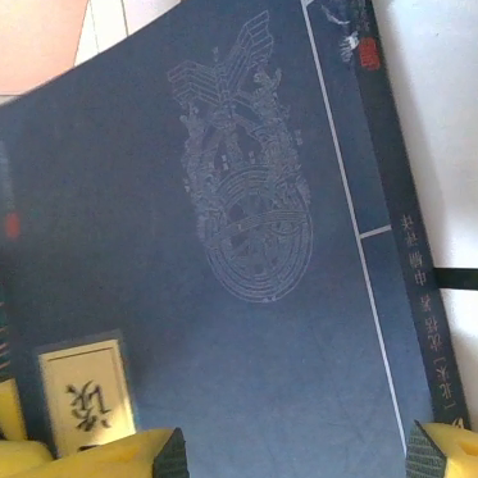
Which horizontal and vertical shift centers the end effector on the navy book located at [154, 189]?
Left: 4.0 cm, then up: 2.8 cm.
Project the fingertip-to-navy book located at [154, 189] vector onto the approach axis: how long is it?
Approximately 6.9 cm.
